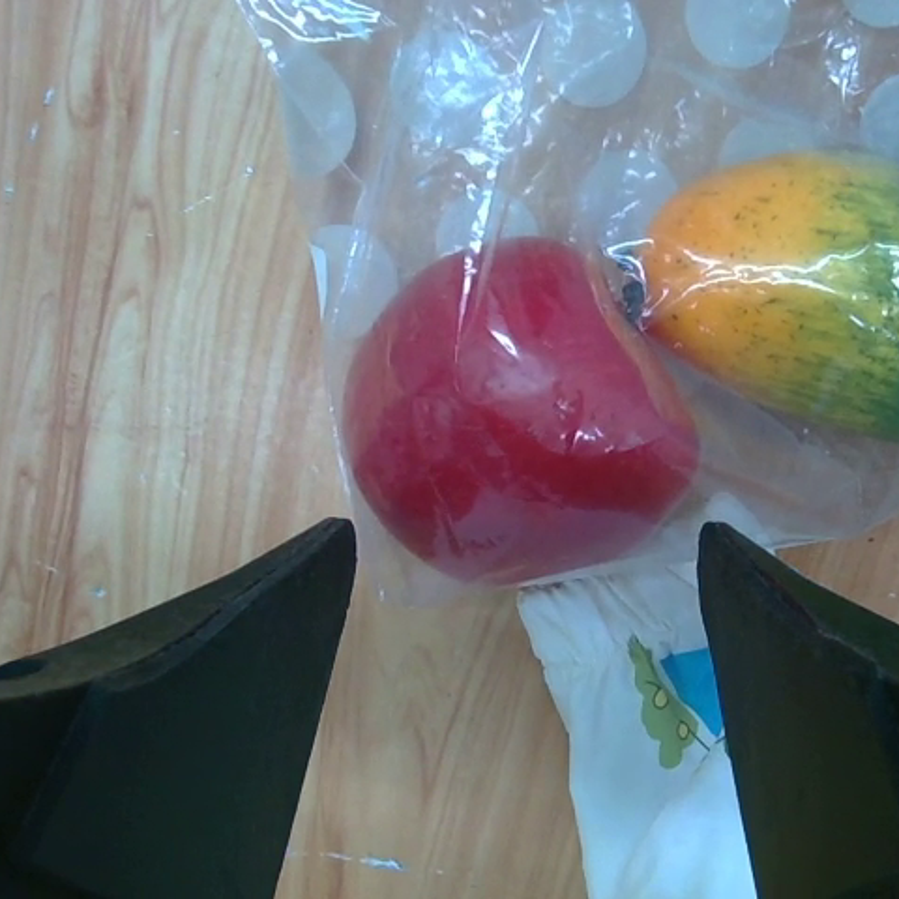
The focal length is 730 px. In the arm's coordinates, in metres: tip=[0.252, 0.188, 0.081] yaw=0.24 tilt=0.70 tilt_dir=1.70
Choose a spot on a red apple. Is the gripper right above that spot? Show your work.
Red apple: at (519, 439)
Going straight down, the gripper lands at: (523, 540)
Error right in the picture ≈ -0.002 m
Error up in the picture ≈ 0.022 m
Picture right, in the arm's axes = (cos(yaw), sin(yaw)) = (cos(0.24), sin(0.24)) = (0.971, 0.238)
Picture up, in the arm's axes = (-sin(yaw), cos(yaw)) = (-0.238, 0.971)
Move = error right × picture right + error up × picture up = -0.002 × (0.971, 0.238) + 0.022 × (-0.238, 0.971) = (-0.007, 0.021) m
New position = tip + move = (0.252, 0.188) + (-0.007, 0.021) = (0.245, 0.209) m
Distance to move = √((-0.007)² + 0.021²) = 0.022 m
Lined up (within 0.02 m)? 0.022 ≥ 0.02, so no
